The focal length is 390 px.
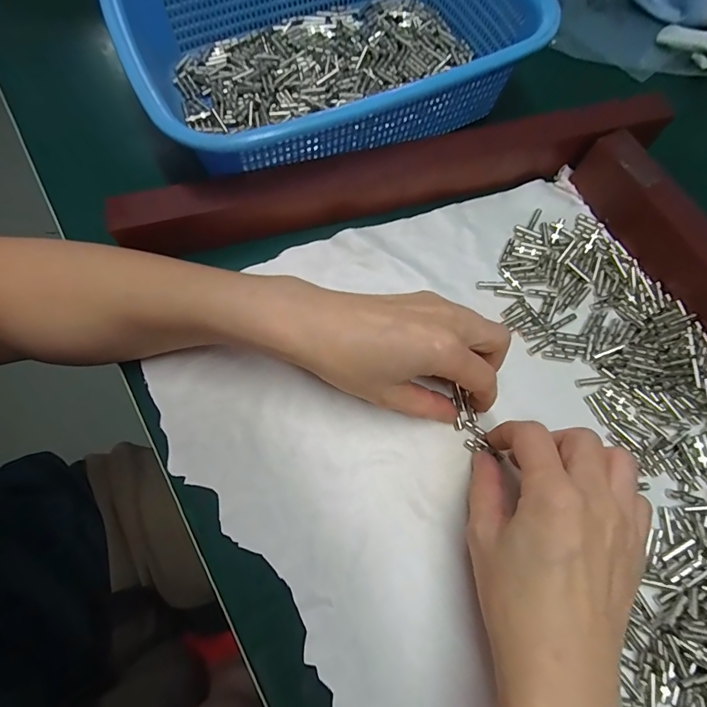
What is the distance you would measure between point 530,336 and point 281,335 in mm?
171

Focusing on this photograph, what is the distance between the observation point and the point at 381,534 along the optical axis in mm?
223

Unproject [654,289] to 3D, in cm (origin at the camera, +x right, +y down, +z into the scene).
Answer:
(20.9, -4.4, 27.3)

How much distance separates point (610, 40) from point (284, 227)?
1.179ft

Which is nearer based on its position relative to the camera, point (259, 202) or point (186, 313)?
point (186, 313)

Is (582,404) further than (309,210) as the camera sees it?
No

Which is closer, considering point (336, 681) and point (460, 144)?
point (336, 681)

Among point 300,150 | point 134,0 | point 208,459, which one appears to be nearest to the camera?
point 208,459

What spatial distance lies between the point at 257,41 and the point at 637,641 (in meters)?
0.498

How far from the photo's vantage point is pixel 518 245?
288 mm

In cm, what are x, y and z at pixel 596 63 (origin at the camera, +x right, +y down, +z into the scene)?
(22.1, -26.3, 35.7)

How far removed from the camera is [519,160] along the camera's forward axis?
29.4 centimetres

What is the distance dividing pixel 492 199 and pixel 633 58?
22.3 centimetres

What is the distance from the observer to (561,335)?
26.6 centimetres

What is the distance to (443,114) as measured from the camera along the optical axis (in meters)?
0.292

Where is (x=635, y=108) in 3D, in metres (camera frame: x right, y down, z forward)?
(0.206, -0.179, 0.287)

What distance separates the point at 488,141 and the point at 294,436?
0.245 metres

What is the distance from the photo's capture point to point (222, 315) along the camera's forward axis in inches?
7.83

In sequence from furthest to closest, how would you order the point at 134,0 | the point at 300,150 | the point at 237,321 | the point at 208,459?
the point at 134,0, the point at 300,150, the point at 208,459, the point at 237,321

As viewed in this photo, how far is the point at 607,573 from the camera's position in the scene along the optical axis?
0.533 ft

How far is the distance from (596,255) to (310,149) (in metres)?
0.216

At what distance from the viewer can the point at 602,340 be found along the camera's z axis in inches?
10.43

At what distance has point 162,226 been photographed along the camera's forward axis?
0.819ft
